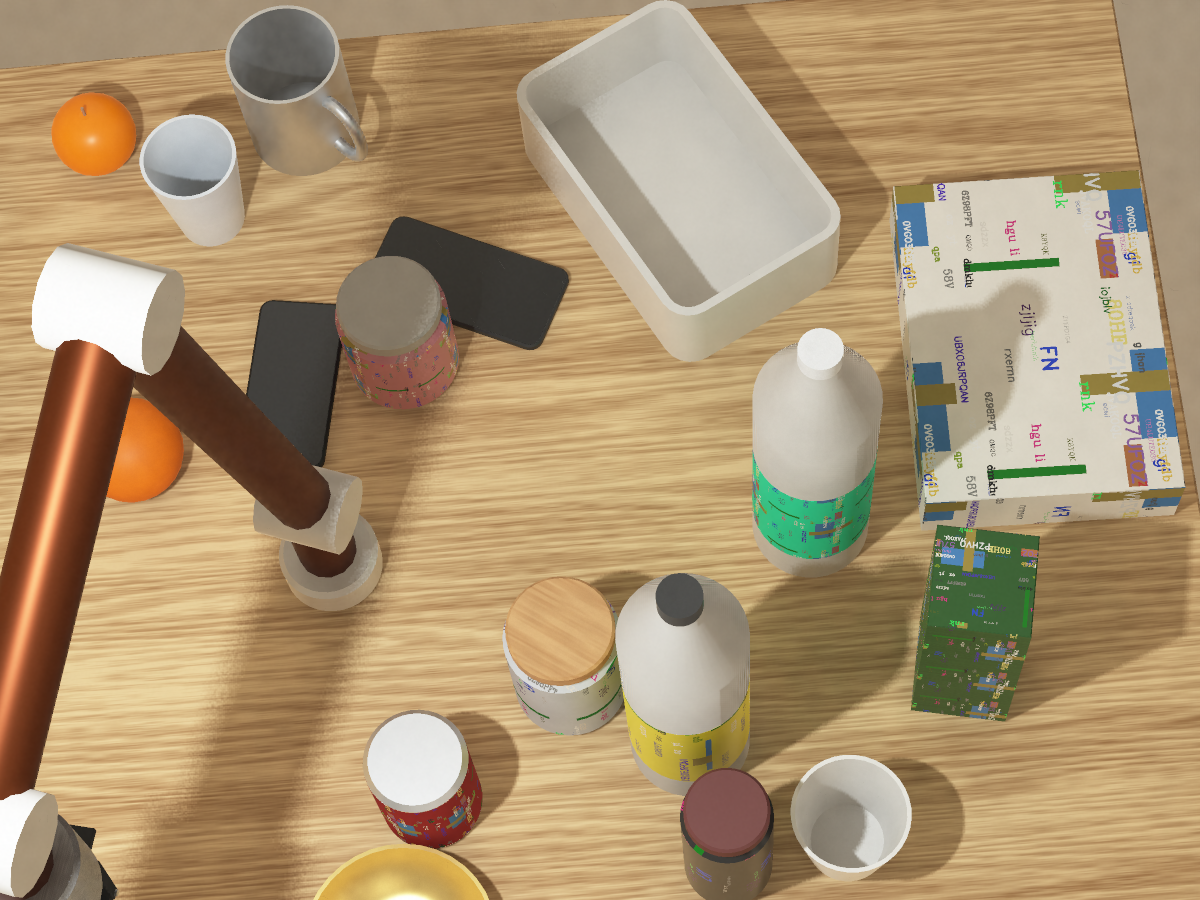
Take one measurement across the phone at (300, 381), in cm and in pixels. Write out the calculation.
Physical span ≈ 6.9 cm
Endpoints: (249, 374), (335, 386)
Span in the image = √((335 − 249)² + (386 − 374)²) = 87 px
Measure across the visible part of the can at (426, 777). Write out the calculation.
Physical span ≈ 7.2 cm
Endpoints: (375, 798), (471, 760)
Span in the image = √((471 − 375)² + (798 − 760)²) = 103 px
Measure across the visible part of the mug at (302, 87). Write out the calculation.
Physical span ≈ 8.7 cm
Endpoints: (240, 107), (346, 74)
Span in the image = √((346 − 240)² + (107 − 74)²) = 111 px
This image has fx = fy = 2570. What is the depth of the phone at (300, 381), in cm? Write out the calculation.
Distance from the camera = focal length × physical span / span in the image = 2570 × 6.9 / 87 = 203.8 cm
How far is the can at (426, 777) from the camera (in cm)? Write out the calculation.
Distance from the camera = focal length × physical span / span in the image = 2570 × 7.2 / 103 = 179.7 cm
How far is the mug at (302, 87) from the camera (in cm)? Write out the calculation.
Distance from the camera = focal length × physical span / span in the image = 2570 × 8.7 / 111 = 201.4 cm
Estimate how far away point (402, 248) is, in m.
2.05
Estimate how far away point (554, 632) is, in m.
1.79
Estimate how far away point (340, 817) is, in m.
1.88
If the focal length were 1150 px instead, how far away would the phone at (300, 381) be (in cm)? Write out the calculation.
Distance from the camera = focal length × physical span / span in the image = 1150 × 6.9 / 87 = 91.2 cm
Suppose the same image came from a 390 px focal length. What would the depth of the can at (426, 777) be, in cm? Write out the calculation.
Distance from the camera = focal length × physical span / span in the image = 390 × 7.2 / 103 = 27.3 cm
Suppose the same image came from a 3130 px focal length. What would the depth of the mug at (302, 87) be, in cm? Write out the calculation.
Distance from the camera = focal length × physical span / span in the image = 3130 × 8.7 / 111 = 245.3 cm
